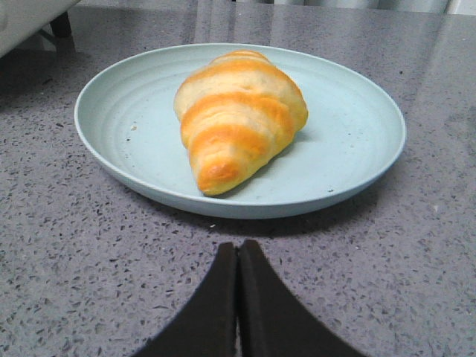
### Hey, how wide's the bread @ (236, 120), in cm? Leave out the unit.
7.6

### Of the pale green plate @ (349, 159) and the bread @ (236, 120), which has the smaller depth?
bread

### Give me the direct distance from the bread @ (236, 120) to the pale green plate @ (349, 159). Give it in cm. Leave out the unit.
8.1

